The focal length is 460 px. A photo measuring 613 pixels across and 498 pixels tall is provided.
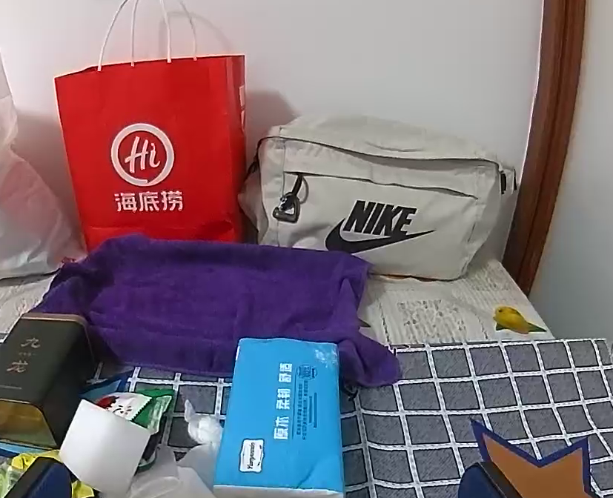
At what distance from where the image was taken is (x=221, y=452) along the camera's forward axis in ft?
0.947

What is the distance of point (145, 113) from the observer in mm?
529

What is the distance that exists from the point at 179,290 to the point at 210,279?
1.76 inches

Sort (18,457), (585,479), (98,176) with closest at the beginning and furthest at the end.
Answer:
(18,457)
(585,479)
(98,176)

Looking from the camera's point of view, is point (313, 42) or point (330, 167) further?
point (313, 42)

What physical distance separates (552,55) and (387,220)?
0.430 m

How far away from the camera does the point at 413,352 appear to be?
1.515 ft

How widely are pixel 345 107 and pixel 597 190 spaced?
41.9 centimetres

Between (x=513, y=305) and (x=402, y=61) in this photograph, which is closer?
(x=513, y=305)

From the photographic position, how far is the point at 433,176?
60.1 centimetres

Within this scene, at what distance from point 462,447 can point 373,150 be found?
387mm

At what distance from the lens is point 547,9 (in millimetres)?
621

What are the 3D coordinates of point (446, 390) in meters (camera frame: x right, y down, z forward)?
(0.141, 0.136, 0.423)

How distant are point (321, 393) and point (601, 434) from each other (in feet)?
1.016

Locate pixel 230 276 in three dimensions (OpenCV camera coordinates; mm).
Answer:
(-98, 35, 585)

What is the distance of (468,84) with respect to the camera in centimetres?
69.2

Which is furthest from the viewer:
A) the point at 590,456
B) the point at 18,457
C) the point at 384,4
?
the point at 384,4

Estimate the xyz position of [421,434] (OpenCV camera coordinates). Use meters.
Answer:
(0.106, 0.162, 0.376)

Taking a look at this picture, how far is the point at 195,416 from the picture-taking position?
35.7 centimetres

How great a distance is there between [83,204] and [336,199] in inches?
13.71

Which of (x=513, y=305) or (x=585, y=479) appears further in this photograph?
(x=513, y=305)

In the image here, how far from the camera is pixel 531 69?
682 millimetres

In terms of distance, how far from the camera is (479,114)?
0.717m
